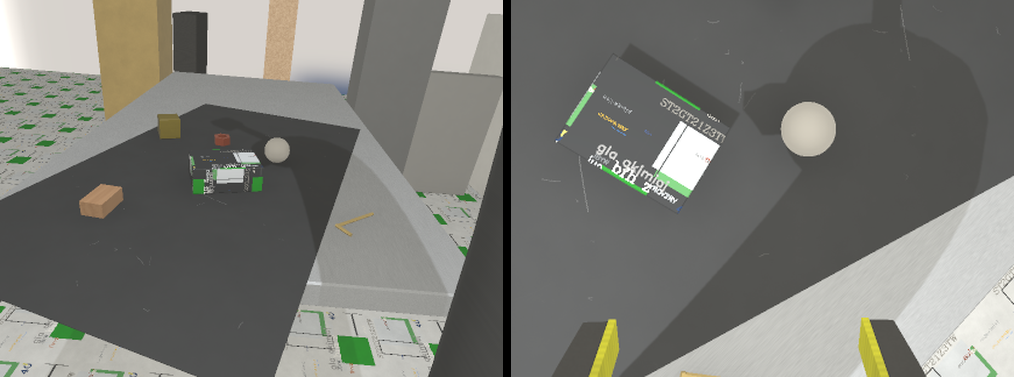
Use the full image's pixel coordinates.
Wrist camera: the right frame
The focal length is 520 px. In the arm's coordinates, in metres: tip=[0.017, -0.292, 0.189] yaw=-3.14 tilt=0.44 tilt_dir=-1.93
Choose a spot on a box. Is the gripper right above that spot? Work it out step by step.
Box: pixel (643, 133)
Going straight down, the gripper lands at: (683, 228)
Gap right in the picture ~ -0.029 m
Gap up in the picture ~ 0.066 m
Picture right, in the arm's axes = (cos(yaw), sin(yaw)) = (cos(-3.14), sin(-3.14)) = (-1.000, -0.002)
Picture up, in the arm's axes = (-sin(yaw), cos(yaw)) = (0.002, -1.000)
Move = gap right * picture right + gap up * picture up = -0.029 * (-1.000, -0.002) + 0.066 * (0.002, -1.000) = (0.029, -0.066) m
New position = tip + move = (0.017, -0.292) + (0.029, -0.066) = (0.046, -0.358) m
Distance to move = sqrt(0.029**2 + (-0.066)**2) = 0.072 m
Lined up (within 0.02 m)? 0.072 >= 0.02, so no
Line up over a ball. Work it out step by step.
Ball: pixel (808, 129)
Going straight down, the gripper lands at: (683, 228)
Gap right in the picture ~ 0.083 m
Gap up in the picture ~ 0.071 m
Picture right, in the arm's axes = (cos(yaw), sin(yaw)) = (cos(-3.14), sin(-3.14)) = (-1.000, -0.002)
Picture up, in the arm's axes = (-sin(yaw), cos(yaw)) = (0.002, -1.000)
Move = gap right * picture right + gap up * picture up = 0.083 * (-1.000, -0.002) + 0.071 * (0.002, -1.000) = (-0.083, -0.071) m
New position = tip + move = (0.017, -0.292) + (-0.083, -0.071) = (-0.066, -0.363) m
Distance to move = sqrt((-0.083)**2 + (-0.071)**2) = 0.109 m
Lined up before moving (within 0.02 m)? 0.109 >= 0.02, so no
